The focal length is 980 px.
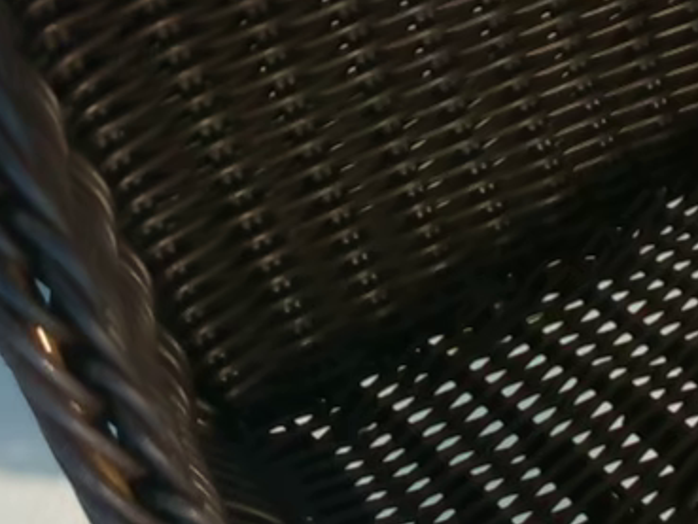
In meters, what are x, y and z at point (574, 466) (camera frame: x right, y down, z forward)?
(0.049, 0.045, 0.211)

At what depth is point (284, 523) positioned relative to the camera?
0.203 meters

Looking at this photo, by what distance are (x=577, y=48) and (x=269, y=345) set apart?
0.114 meters

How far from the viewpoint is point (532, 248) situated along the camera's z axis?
0.267 m

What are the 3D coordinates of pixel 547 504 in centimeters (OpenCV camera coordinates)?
(4.2, 5.1, 20.3)

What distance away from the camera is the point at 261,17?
0.218m

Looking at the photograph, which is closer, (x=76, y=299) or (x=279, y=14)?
(x=76, y=299)

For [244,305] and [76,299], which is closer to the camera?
[76,299]

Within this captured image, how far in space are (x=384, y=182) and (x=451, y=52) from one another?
1.43 inches

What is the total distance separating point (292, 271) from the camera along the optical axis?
23.3 cm

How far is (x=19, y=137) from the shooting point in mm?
140

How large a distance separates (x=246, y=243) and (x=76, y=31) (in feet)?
0.190

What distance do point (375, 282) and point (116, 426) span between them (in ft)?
0.345

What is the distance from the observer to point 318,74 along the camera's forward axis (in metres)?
0.227

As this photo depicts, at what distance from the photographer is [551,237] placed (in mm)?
268

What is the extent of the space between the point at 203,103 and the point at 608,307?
0.370ft

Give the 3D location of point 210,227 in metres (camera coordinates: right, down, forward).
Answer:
(-0.031, -0.008, 0.222)

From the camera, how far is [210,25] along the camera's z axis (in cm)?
21.3

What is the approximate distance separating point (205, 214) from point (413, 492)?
0.077 meters

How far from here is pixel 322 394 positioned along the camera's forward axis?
24.0cm

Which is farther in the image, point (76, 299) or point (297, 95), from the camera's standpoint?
point (297, 95)
